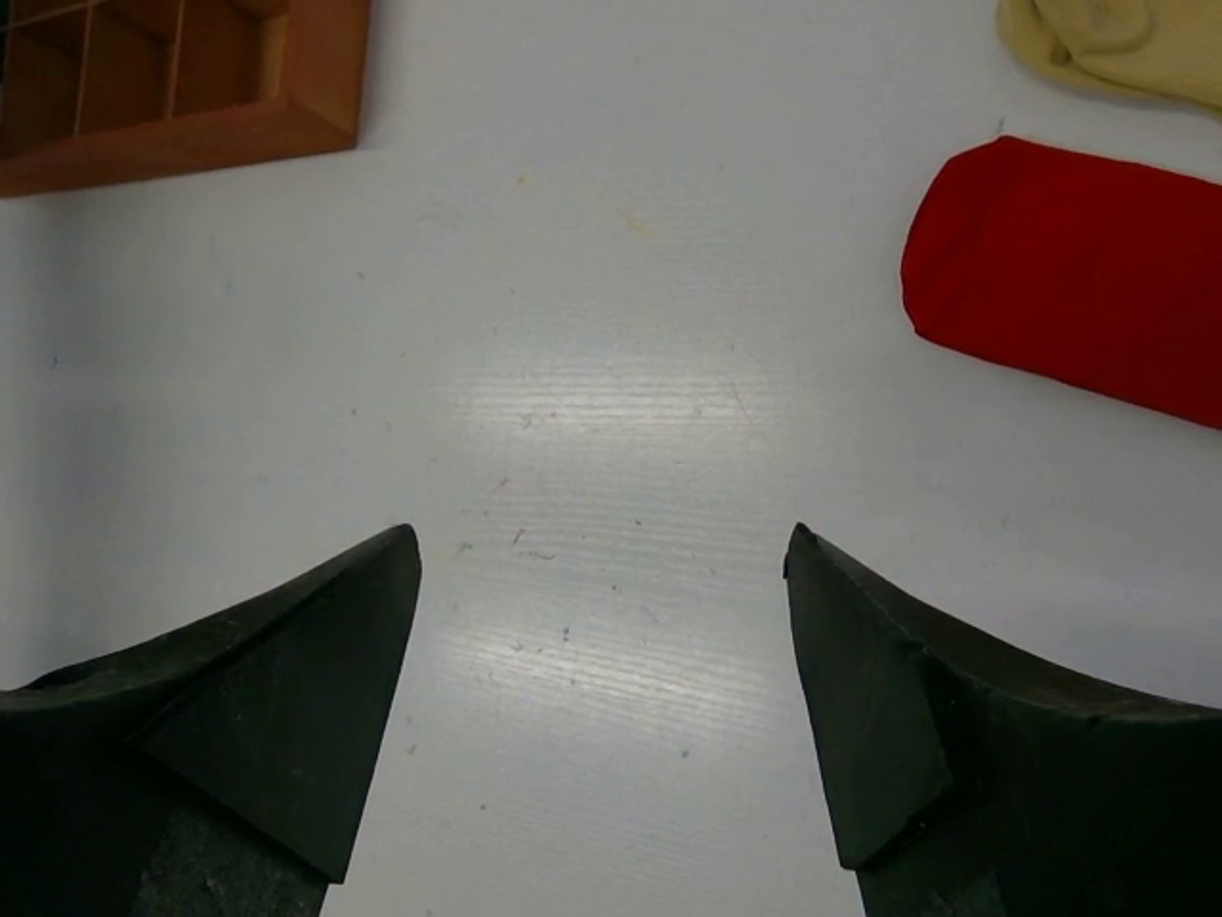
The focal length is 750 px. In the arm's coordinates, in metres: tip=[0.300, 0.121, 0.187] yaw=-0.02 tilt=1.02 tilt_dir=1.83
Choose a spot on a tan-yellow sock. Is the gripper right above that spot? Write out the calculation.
Tan-yellow sock: pixel (1117, 48)
Spot straight below the gripper: (797, 532)
Offset right in the image ≈ 0.119 m
Offset up in the image ≈ 0.170 m
Image right, in the arm's axes = (cos(yaw), sin(yaw)) = (cos(-0.02), sin(-0.02)) = (1.000, -0.020)
Image up, in the arm's axes = (-sin(yaw), cos(yaw)) = (0.020, 1.000)
Move = offset right * image right + offset up * image up = 0.119 * (1.000, -0.020) + 0.170 * (0.020, 1.000) = (0.122, 0.168) m
Goal = tip + move = (0.300, 0.121) + (0.122, 0.168) = (0.422, 0.289) m
Distance to move = sqrt(0.122^2 + 0.168^2) = 0.208 m
Lined up (within 0.02 m)? 0.208 >= 0.02, so no
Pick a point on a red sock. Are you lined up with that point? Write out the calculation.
Red sock: pixel (1070, 277)
Spot straight below the gripper: (797, 532)
Offset right in the image ≈ 0.101 m
Offset up in the image ≈ 0.092 m
Image right, in the arm's axes = (cos(yaw), sin(yaw)) = (cos(-0.02), sin(-0.02)) = (1.000, -0.020)
Image up, in the arm's axes = (-sin(yaw), cos(yaw)) = (0.020, 1.000)
Move = offset right * image right + offset up * image up = 0.101 * (1.000, -0.020) + 0.092 * (0.020, 1.000) = (0.103, 0.090) m
Goal = tip + move = (0.300, 0.121) + (0.103, 0.090) = (0.403, 0.211) m
Distance to move = sqrt(0.103^2 + 0.090^2) = 0.137 m
Lined up (within 0.02 m)? 0.137 >= 0.02, so no
